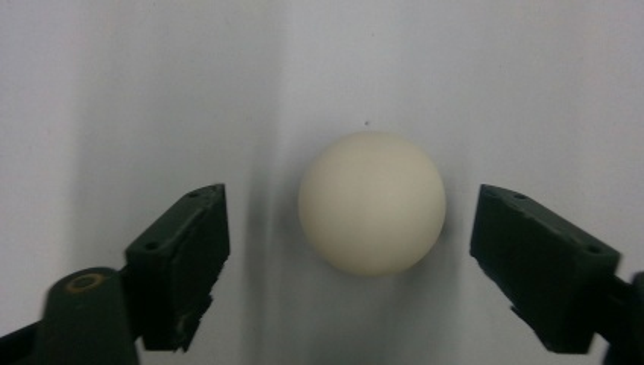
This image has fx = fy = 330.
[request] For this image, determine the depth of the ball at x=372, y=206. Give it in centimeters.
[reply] 7.8cm.
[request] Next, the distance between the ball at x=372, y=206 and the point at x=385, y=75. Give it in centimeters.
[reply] 5.9cm.
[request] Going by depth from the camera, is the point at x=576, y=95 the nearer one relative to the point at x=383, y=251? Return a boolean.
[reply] False
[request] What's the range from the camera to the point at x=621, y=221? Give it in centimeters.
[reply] 11.1cm.
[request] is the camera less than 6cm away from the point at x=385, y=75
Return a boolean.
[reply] False
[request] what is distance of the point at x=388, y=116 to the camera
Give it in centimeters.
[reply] 11.6cm.
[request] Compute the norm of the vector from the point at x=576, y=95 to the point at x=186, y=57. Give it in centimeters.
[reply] 13.9cm.
